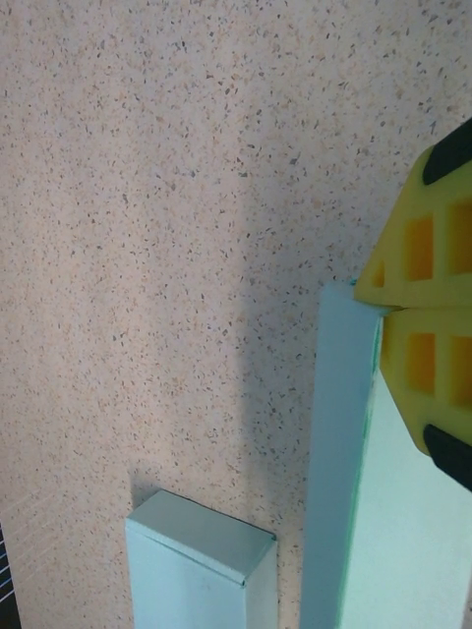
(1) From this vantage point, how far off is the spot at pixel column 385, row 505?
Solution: Roughly 0.100 metres
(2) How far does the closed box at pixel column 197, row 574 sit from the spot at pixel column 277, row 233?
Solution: Roughly 0.224 metres
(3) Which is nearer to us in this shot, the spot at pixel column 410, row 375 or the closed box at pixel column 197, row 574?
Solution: The spot at pixel column 410, row 375
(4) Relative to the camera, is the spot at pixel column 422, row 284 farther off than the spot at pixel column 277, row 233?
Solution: Nope
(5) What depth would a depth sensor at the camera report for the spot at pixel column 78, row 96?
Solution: Roughly 0.278 metres
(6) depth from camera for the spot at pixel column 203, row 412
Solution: Roughly 0.276 metres
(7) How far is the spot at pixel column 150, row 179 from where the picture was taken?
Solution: Roughly 0.259 metres
